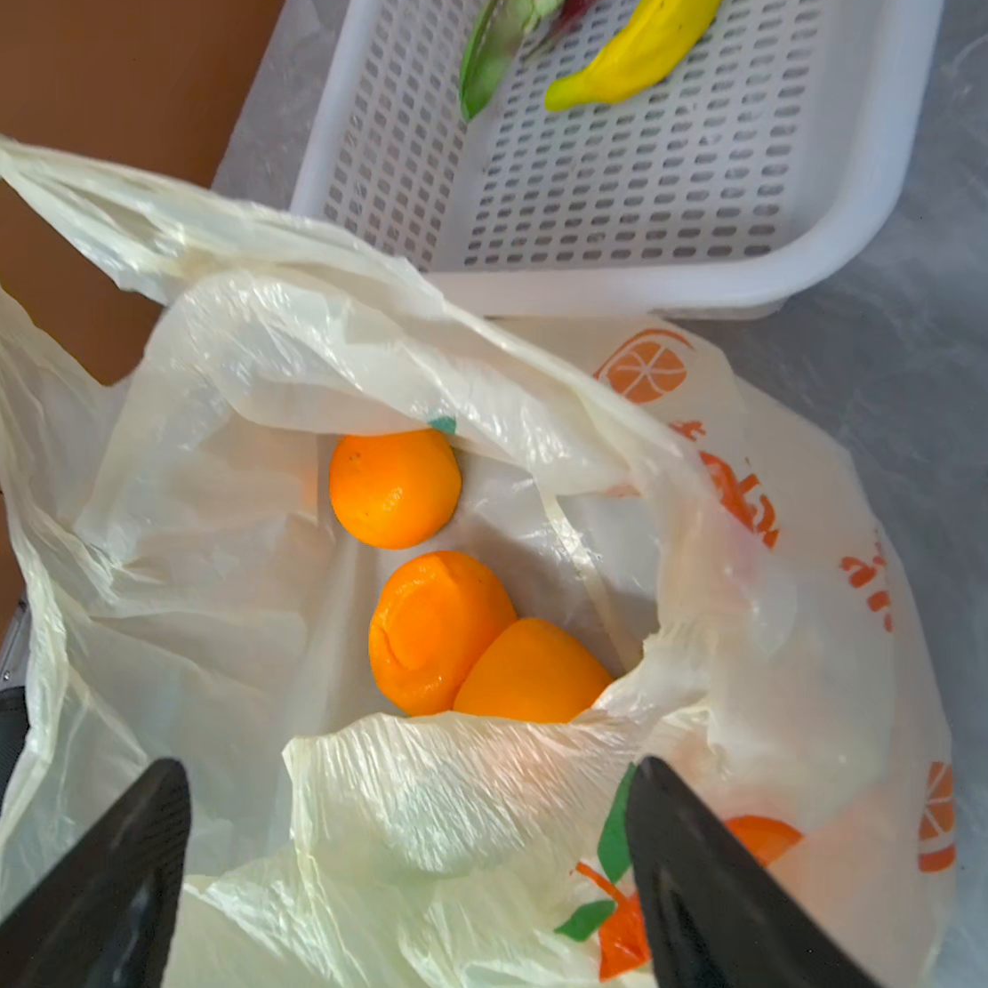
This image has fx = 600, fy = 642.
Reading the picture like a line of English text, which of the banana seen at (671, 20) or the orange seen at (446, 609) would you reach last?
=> the banana
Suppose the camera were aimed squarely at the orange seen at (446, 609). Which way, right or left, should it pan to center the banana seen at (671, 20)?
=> right
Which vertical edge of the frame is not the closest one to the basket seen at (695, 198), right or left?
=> left
